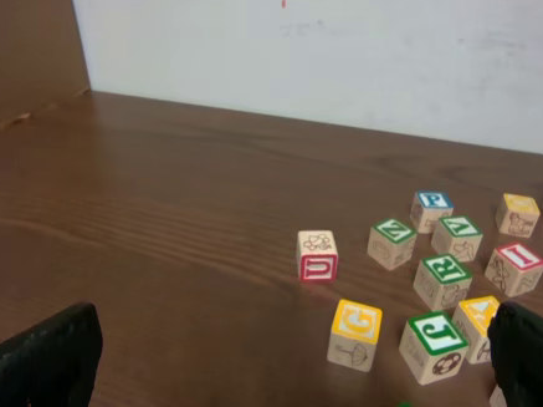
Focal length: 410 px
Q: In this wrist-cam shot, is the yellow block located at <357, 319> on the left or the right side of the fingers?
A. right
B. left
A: A. right
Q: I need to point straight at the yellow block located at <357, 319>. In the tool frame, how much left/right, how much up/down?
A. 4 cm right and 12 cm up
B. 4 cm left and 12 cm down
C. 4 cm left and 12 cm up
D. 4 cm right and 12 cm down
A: D. 4 cm right and 12 cm down
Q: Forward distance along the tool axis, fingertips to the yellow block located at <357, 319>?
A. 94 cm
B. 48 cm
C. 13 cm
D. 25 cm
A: C. 13 cm
